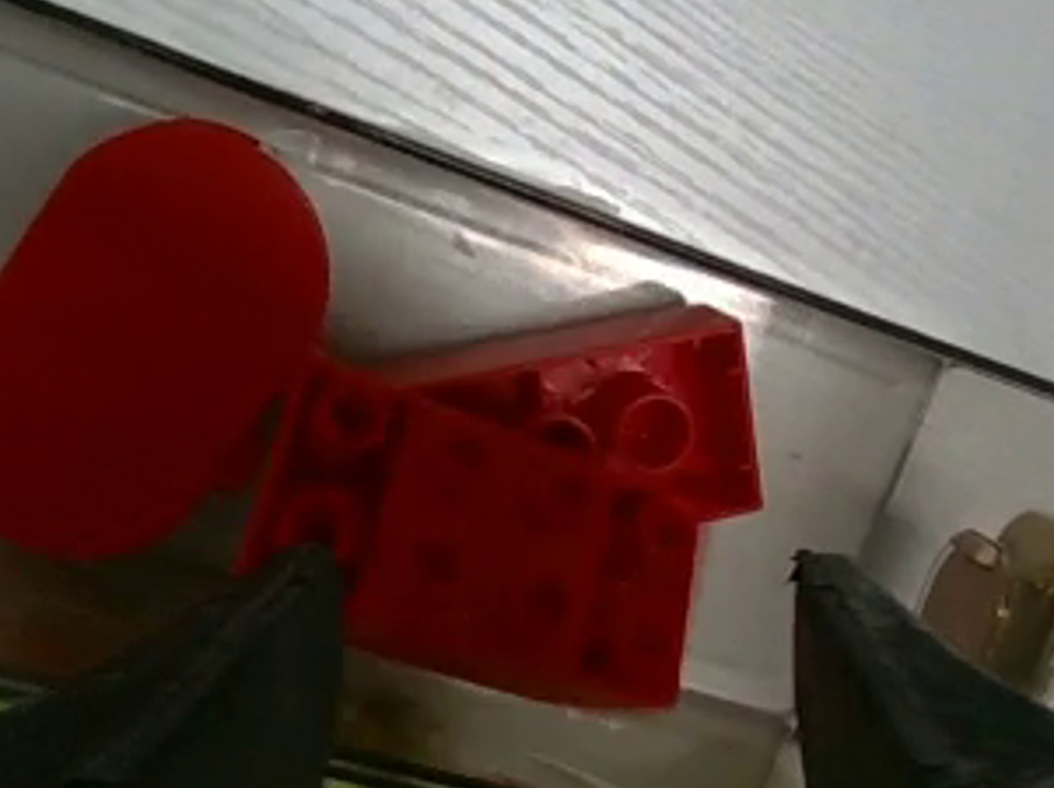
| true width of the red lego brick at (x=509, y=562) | 3 cm |
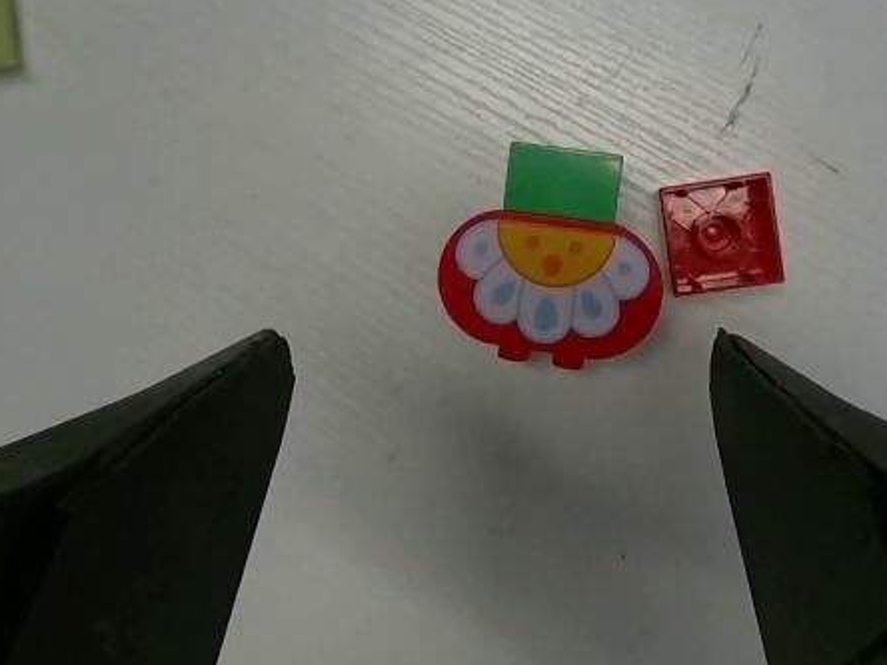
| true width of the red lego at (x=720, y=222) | 3 cm |
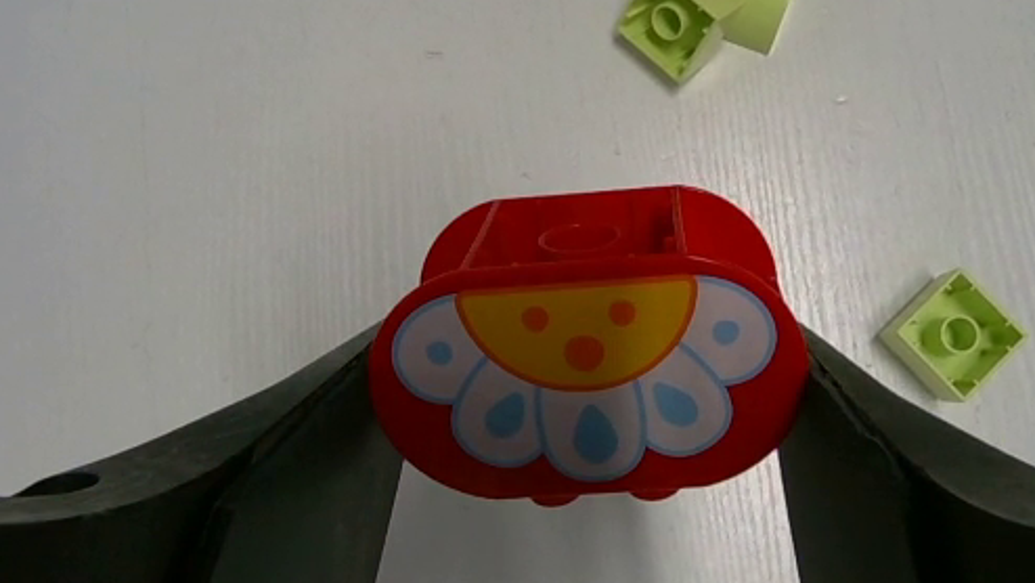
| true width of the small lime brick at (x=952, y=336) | 3 cm |
